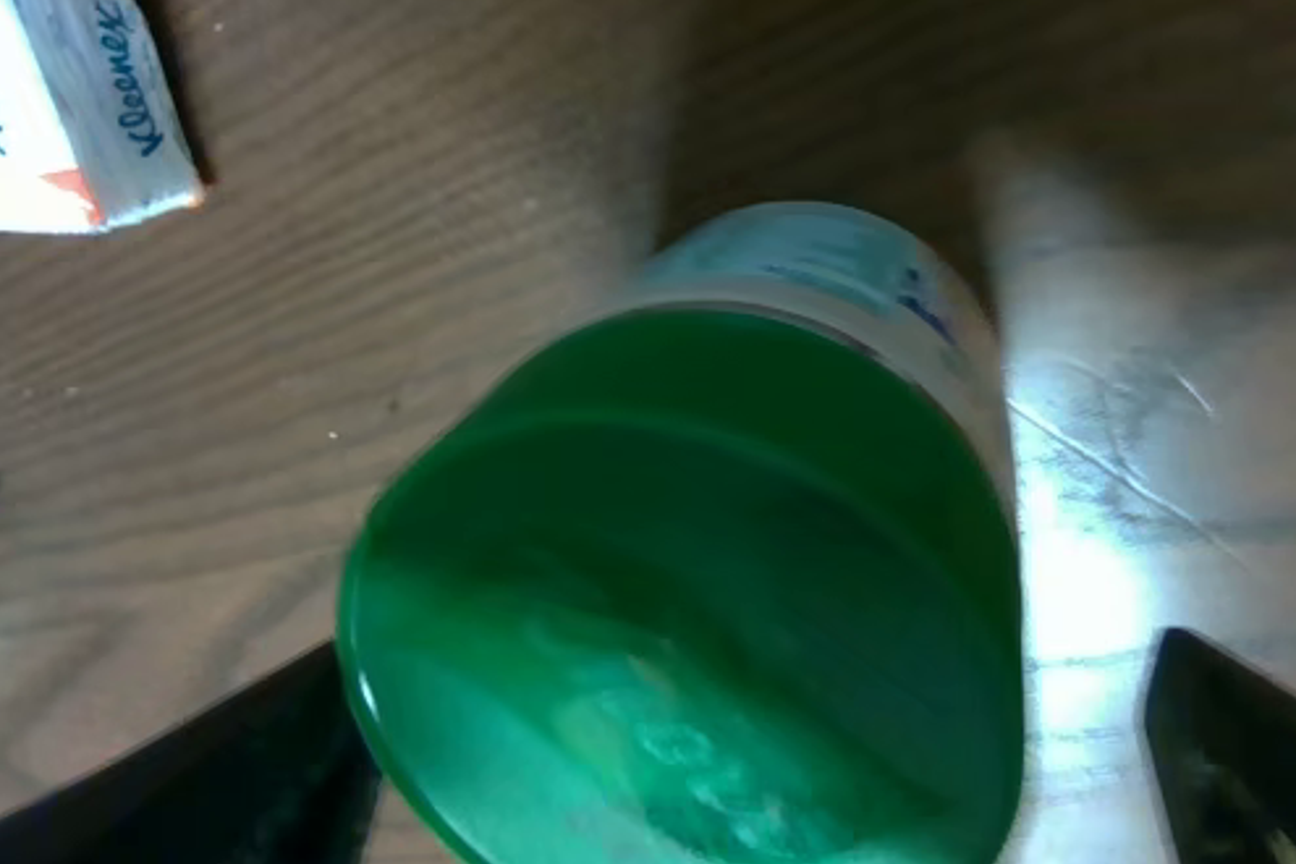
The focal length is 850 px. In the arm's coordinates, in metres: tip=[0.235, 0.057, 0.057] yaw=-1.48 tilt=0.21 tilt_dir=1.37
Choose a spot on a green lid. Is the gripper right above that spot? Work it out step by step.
Green lid: pixel (679, 595)
Spot straight below the gripper: (760, 705)
Offset right in the image ≈ -0.003 m
Offset up in the image ≈ 0.025 m
Image right, in the arm's axes = (cos(yaw), sin(yaw)) = (cos(-1.48), sin(-1.48)) = (0.091, -0.996)
Image up, in the arm's axes = (-sin(yaw), cos(yaw)) = (0.996, 0.091)
Move = offset right × image right + offset up × image up = -0.003 × (0.091, -0.996) + 0.025 × (0.996, 0.091) = (0.025, 0.005) m
Goal = tip + move = (0.235, 0.057) + (0.025, 0.005) = (0.260, 0.062) m
Length of the move = √(0.025² + 0.005²) = 0.025 m
Lined up (within 0.02 m)? 0.025 ≥ 0.02, so no
